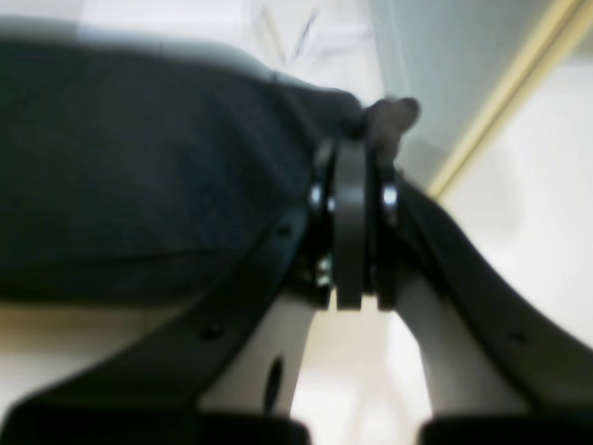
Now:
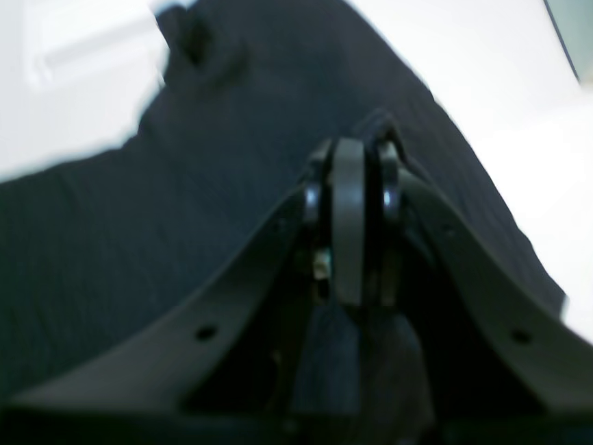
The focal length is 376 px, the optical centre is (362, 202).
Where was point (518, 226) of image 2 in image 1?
hidden
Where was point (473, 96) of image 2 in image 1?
hidden
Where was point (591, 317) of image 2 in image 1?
[385, 335]
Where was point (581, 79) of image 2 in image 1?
hidden
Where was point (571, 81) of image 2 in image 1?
hidden
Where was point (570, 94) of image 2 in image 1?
hidden
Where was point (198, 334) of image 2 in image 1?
on the gripper
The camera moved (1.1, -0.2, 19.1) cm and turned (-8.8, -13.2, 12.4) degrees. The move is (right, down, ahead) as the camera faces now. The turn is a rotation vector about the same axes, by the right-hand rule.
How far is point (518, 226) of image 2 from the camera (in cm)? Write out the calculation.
Same point in image 1: hidden, so can't triangulate
Depth ≈ 23.4 cm
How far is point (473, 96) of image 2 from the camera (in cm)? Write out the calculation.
Same point in image 1: hidden, so can't triangulate
Depth ≈ 26.1 cm
